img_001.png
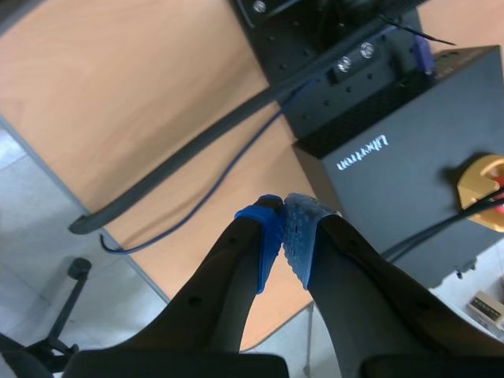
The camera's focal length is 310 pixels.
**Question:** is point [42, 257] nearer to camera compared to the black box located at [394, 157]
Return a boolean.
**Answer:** False

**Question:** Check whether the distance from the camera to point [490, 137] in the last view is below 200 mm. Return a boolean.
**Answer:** False

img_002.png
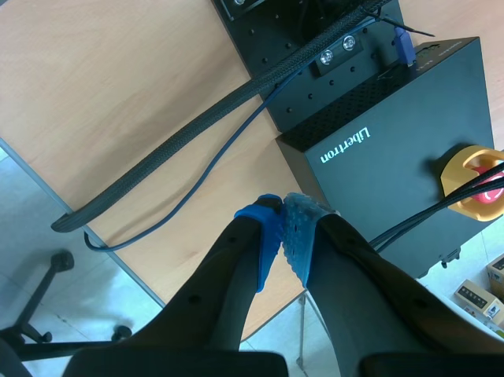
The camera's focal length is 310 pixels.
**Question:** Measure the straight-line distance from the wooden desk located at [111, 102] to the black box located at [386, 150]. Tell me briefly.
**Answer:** Best guess: 283 mm.

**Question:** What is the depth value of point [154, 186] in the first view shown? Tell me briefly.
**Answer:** Around 318 mm.

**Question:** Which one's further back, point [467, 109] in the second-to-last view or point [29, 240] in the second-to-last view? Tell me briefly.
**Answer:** The farther one is point [29, 240] in the second-to-last view.

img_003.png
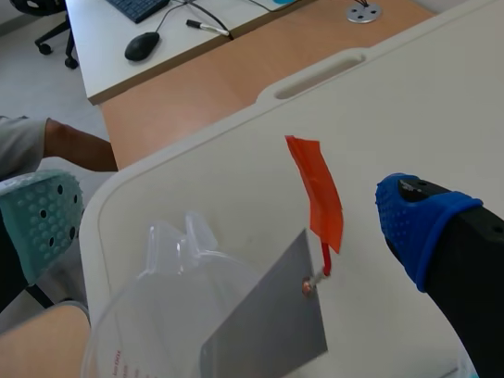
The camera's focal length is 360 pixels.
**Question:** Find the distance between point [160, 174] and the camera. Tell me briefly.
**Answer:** Looks like 336 mm.

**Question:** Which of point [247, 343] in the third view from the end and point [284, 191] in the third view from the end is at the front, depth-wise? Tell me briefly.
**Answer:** Closer: point [284, 191] in the third view from the end

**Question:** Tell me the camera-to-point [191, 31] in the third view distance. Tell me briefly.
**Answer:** Close to 835 mm.

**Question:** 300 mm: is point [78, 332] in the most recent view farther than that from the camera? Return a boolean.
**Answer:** True

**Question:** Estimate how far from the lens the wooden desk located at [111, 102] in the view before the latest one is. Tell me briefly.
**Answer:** Estimated at 302 mm.

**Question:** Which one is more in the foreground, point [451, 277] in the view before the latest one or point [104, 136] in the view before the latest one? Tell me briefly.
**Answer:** Point [104, 136] in the view before the latest one, I think.

